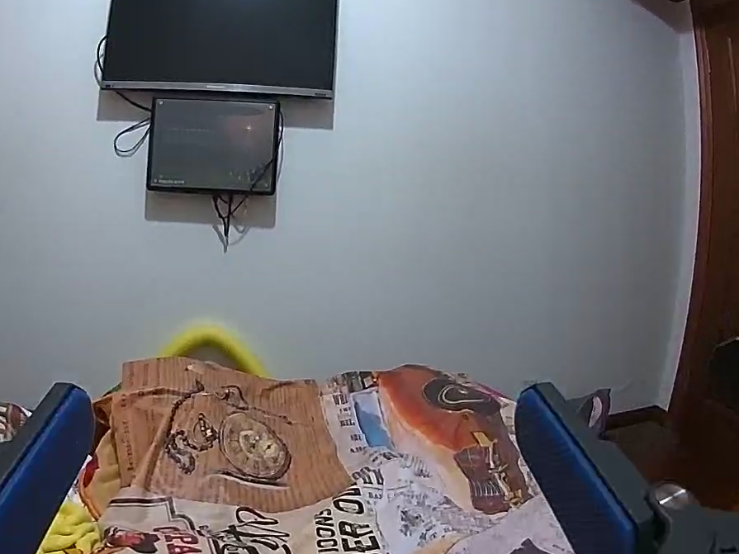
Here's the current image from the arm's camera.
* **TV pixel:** (219, 30)
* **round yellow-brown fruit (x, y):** No round yellow-brown fruit in this image.
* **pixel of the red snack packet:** Not in this picture.
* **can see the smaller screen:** Yes.
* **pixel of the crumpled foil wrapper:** No crumpled foil wrapper visible.
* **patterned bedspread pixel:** (411, 538)
